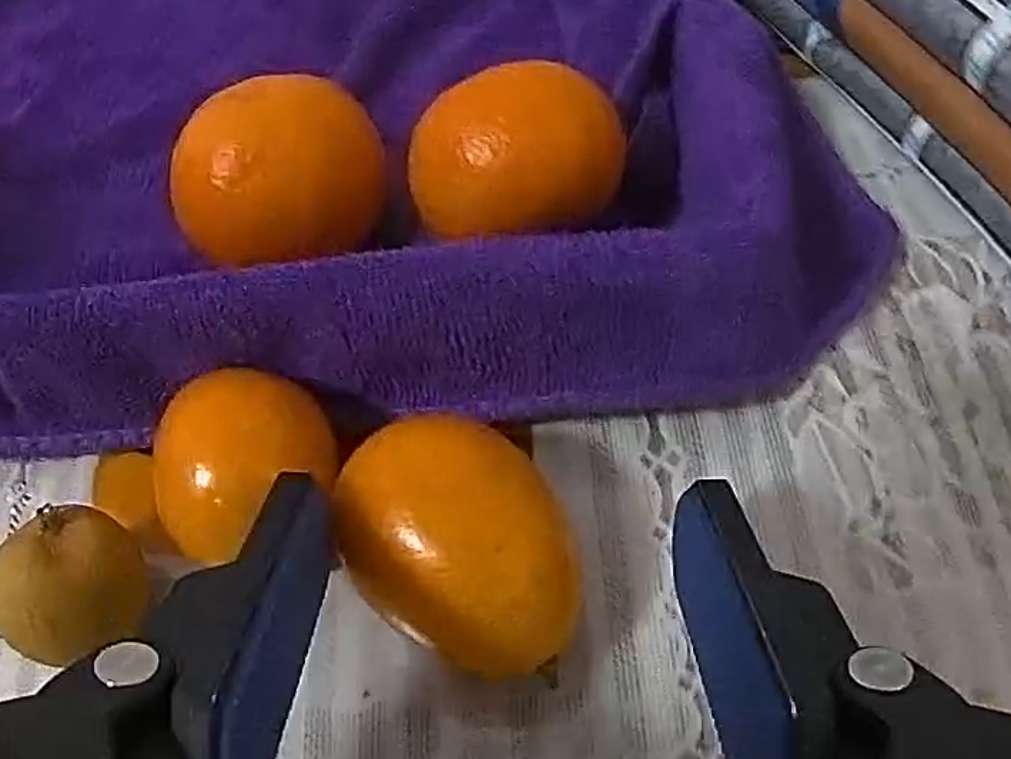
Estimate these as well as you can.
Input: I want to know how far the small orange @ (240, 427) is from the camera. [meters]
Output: The range from the camera to the small orange @ (240, 427) is 0.127 m.
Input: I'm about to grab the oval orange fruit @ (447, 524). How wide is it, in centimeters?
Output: To fit around the oval orange fruit @ (447, 524), the fingers should spread 4.0 cm.
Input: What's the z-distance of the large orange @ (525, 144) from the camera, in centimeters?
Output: The estimated depth of the large orange @ (525, 144) from the camera is 14.9 cm.
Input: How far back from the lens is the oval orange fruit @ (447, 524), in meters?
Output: Seen from the camera, the oval orange fruit @ (447, 524) lies at a depth of 0.113 m.
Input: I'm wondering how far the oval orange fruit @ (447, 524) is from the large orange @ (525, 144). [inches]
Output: The distance of the large orange @ (525, 144) from the oval orange fruit @ (447, 524) is about 2.6 in.
